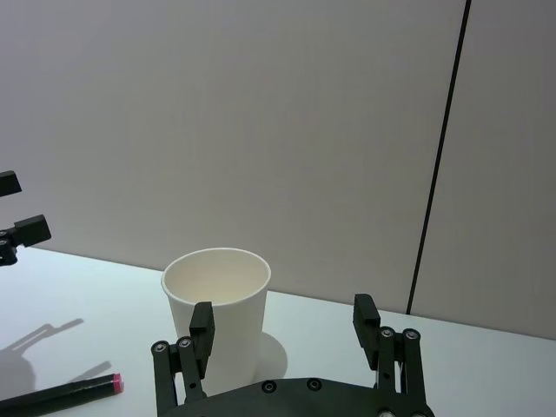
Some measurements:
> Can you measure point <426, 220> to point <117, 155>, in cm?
~38.8 centimetres
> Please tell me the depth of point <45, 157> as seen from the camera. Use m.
Around 0.480 metres.
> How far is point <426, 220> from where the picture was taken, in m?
Looks like 0.370 metres.
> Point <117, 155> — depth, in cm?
That's 44.7 centimetres.
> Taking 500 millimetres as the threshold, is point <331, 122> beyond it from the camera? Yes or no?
no
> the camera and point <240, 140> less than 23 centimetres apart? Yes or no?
no
